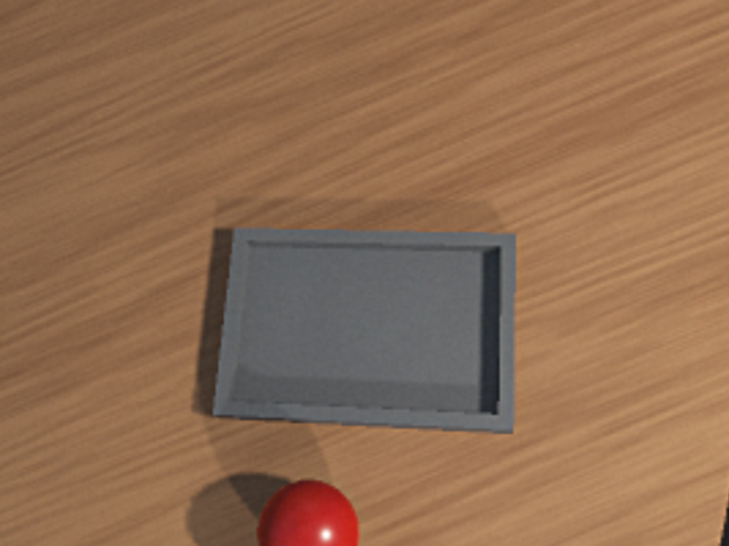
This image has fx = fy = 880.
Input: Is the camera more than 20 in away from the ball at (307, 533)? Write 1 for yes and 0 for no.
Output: 0
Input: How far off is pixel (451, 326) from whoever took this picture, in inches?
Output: Roughly 16.0 in
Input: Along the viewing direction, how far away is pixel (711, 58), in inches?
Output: Roughly 17.3 in
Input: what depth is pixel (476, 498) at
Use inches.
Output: Roughly 15.1 in
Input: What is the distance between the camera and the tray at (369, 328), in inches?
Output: Roughly 16.1 in
